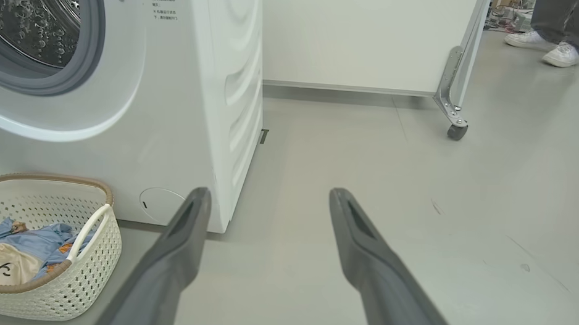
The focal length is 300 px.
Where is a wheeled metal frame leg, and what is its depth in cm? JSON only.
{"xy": [457, 131], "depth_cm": 91.5}
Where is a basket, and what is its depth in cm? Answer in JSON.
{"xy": [45, 199], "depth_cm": 60.6}
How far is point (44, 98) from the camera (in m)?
0.499
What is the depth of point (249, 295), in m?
0.549
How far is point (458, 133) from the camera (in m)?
0.916
